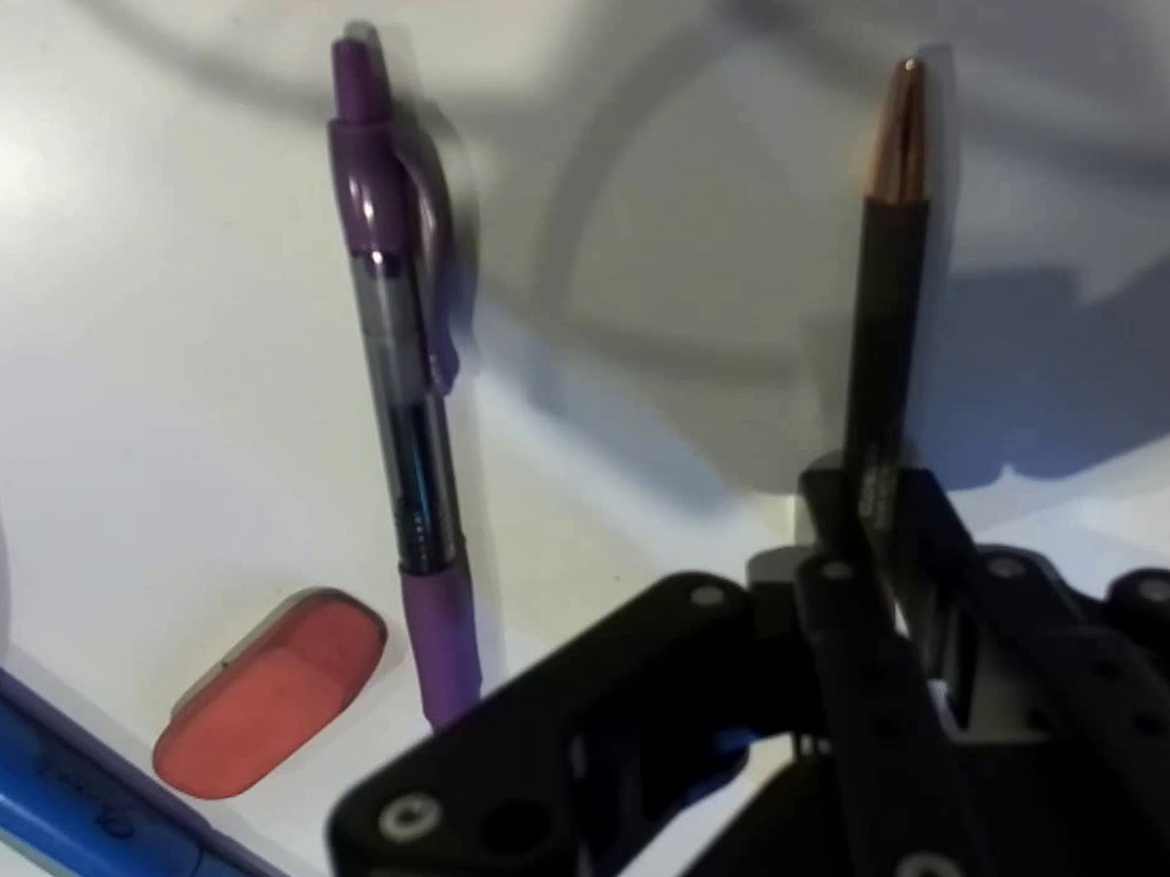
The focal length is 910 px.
Query: How wide is the red eraser from the gripper's point of view, in cm? Answer in a sentence.
Result: I'd estimate 2.4 cm.
Query: please estimate depth for the purple pen at column 408, row 406
(Unit: cm) Answer in a sentence.
Result: Its depth is about 15.9 cm.
Query: Which sits further from the lens, the red eraser or the black pen at column 889, row 318? Tell me briefly.
Result: Looks like the red eraser.
Query: what depth is the blue marker at
(Unit: cm) Tell me briefly.
Result: Roughly 19.3 cm from the viewpoint.
